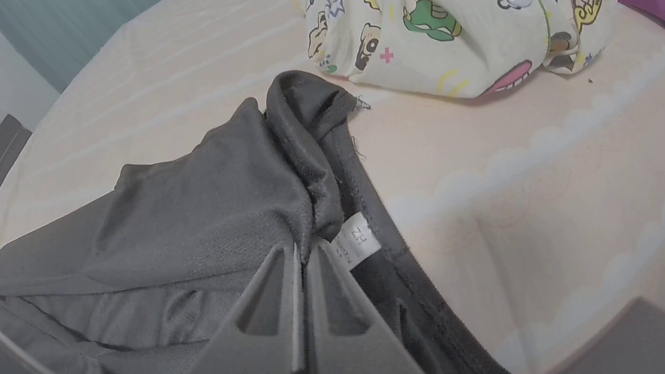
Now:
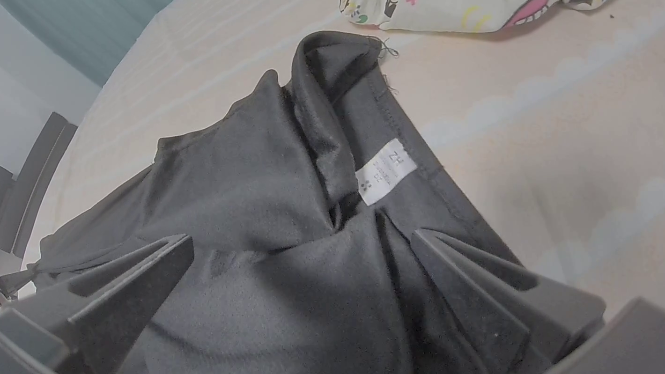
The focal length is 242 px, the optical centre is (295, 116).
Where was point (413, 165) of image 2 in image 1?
[376, 245]
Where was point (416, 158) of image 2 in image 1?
[380, 237]
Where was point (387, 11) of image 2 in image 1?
[359, 63]
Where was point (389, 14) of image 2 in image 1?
[360, 67]
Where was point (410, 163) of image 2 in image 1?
[374, 242]
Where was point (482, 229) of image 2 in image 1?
[445, 315]
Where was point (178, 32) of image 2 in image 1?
[141, 49]
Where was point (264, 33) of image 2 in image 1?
[228, 67]
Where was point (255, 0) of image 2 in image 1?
[223, 28]
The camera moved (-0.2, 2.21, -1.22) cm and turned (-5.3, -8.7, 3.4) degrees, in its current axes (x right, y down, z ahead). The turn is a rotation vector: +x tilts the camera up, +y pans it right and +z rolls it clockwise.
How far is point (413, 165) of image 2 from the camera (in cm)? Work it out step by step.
Same point in image 1: (376, 245)
Lens distortion: too large to triangulate
Depth: about 10.7 cm
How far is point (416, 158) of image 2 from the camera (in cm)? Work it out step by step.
Same point in image 1: (380, 237)
Lens distortion: too large to triangulate
Depth: about 10.9 cm
